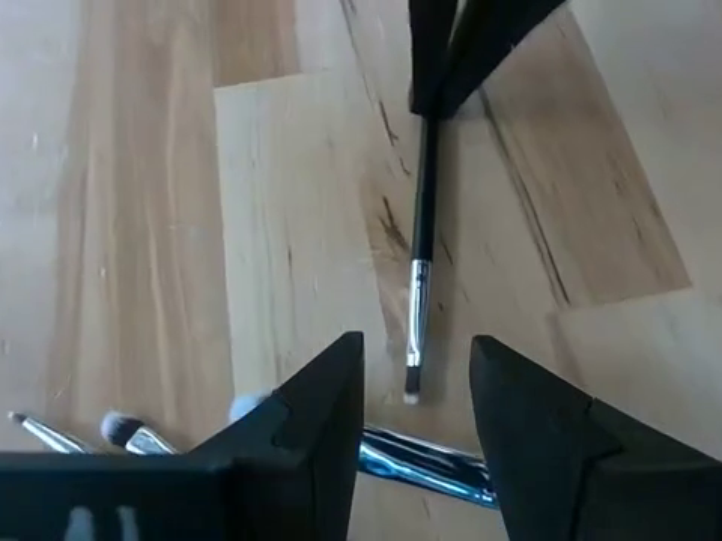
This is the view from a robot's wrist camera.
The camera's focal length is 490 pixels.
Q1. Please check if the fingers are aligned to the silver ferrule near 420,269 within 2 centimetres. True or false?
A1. True.

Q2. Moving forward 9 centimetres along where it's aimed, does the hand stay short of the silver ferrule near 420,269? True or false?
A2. False.

